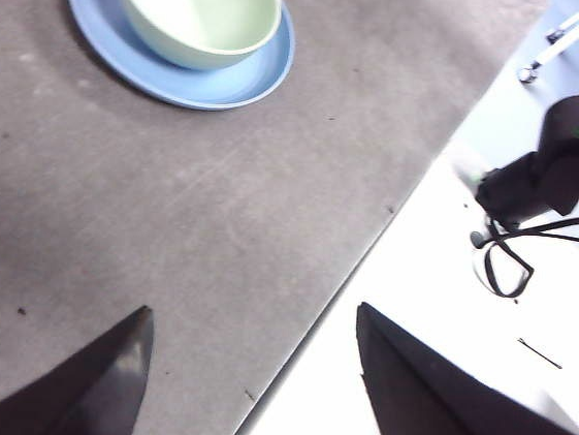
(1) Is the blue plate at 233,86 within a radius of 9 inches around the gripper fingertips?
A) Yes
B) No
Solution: B
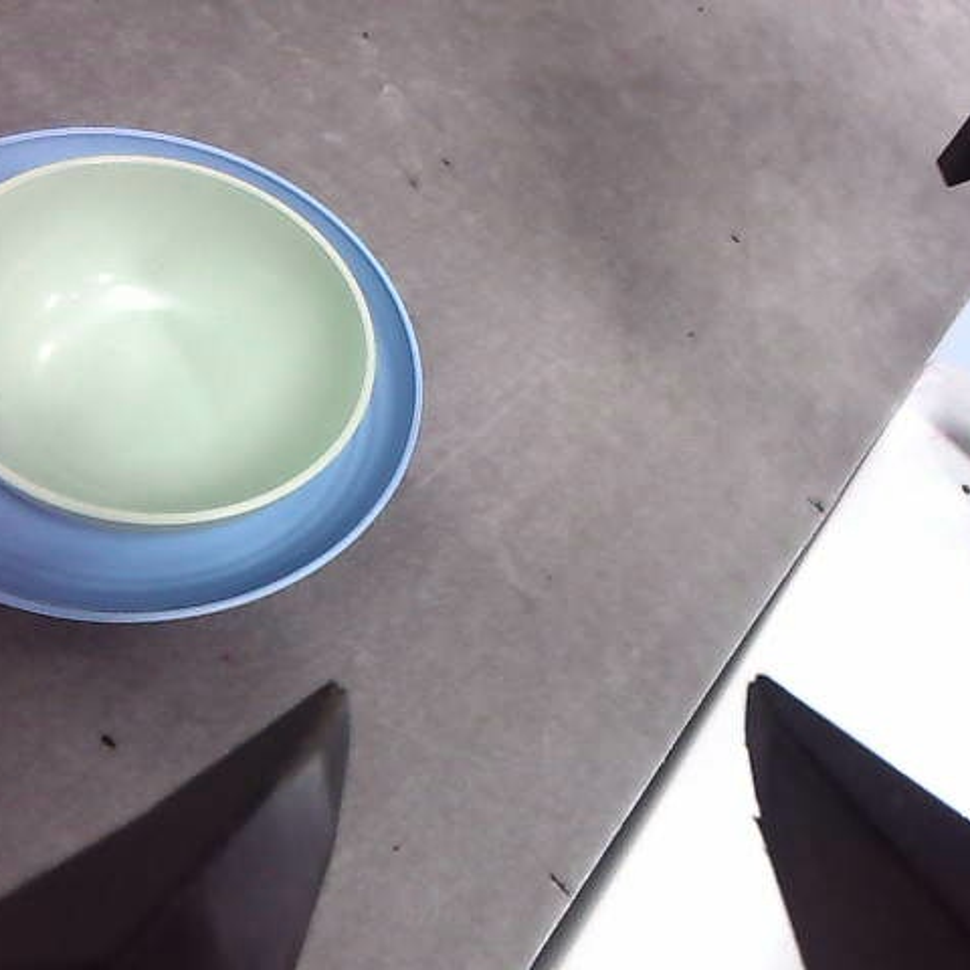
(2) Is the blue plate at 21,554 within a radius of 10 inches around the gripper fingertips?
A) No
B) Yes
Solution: B
